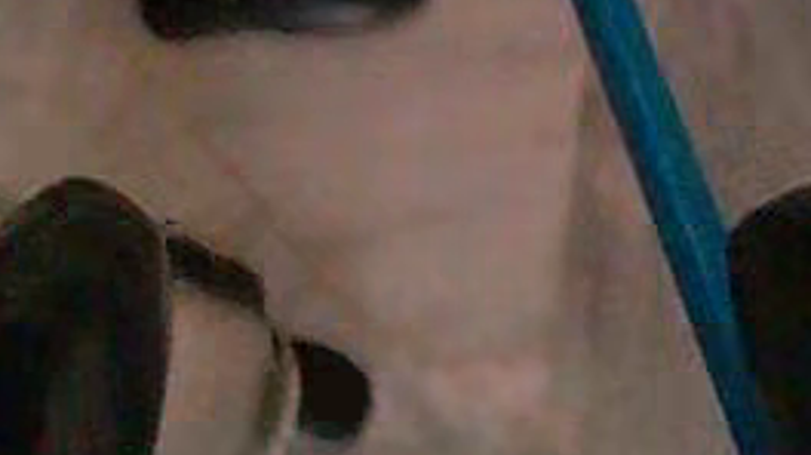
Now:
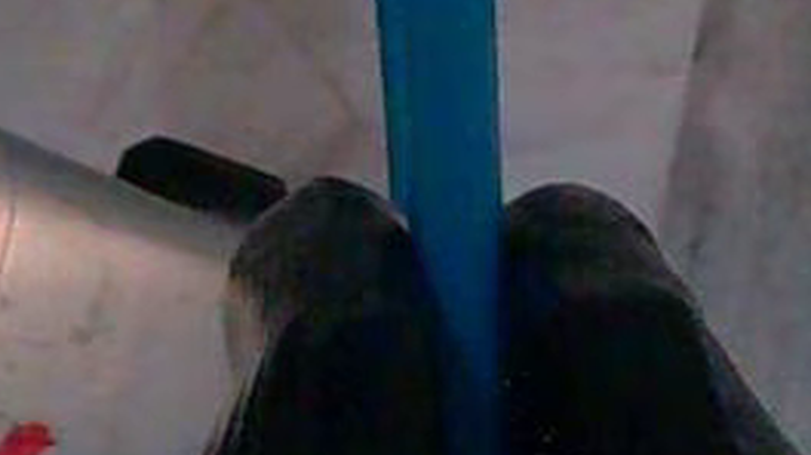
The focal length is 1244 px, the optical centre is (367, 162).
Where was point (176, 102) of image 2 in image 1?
hidden
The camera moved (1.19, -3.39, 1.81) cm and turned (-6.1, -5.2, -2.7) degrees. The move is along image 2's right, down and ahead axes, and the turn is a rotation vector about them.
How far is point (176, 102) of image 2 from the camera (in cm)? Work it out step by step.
In image 1: hidden, so can't triangulate
Depth by eye ≈ 79.9 cm
